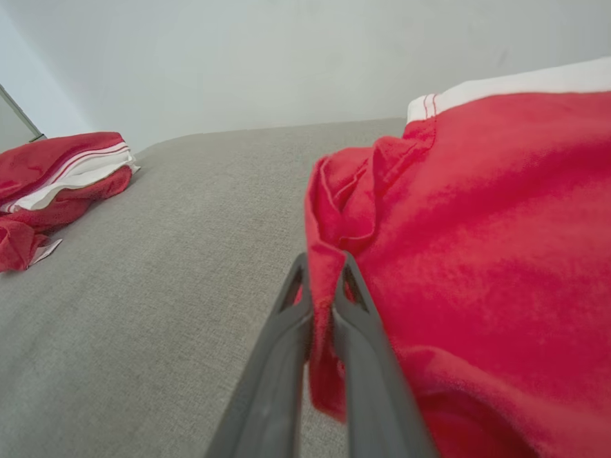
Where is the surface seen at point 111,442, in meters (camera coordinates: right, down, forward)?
(-0.100, 0.110, 0.172)

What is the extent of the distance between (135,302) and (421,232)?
21.1 centimetres

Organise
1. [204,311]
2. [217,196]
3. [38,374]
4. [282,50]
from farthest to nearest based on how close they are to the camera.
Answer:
[282,50]
[217,196]
[38,374]
[204,311]

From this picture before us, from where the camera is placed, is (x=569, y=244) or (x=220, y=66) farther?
(x=220, y=66)

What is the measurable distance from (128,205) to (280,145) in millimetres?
188

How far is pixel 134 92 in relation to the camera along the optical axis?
0.85 meters

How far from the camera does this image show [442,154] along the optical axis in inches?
5.57

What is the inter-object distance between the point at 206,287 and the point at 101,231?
21.5 cm

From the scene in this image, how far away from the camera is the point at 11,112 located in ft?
3.30

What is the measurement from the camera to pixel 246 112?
0.69 meters

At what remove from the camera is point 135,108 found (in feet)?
2.90

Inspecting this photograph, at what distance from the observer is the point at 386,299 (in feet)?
0.40

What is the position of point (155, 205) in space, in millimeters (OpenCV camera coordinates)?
(-157, -25, 372)

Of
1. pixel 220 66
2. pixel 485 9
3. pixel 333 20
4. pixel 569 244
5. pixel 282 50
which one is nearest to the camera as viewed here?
pixel 569 244

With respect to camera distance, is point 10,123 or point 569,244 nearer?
point 569,244

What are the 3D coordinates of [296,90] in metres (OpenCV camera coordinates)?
(-0.015, -0.237, 0.598)

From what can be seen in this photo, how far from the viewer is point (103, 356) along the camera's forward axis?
0.22m

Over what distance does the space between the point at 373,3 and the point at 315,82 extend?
149 millimetres

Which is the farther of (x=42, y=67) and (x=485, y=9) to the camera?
(x=42, y=67)

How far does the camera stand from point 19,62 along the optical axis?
98.2 centimetres

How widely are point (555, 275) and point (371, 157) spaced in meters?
0.09

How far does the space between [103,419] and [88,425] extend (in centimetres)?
1.1

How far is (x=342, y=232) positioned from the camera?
0.465ft
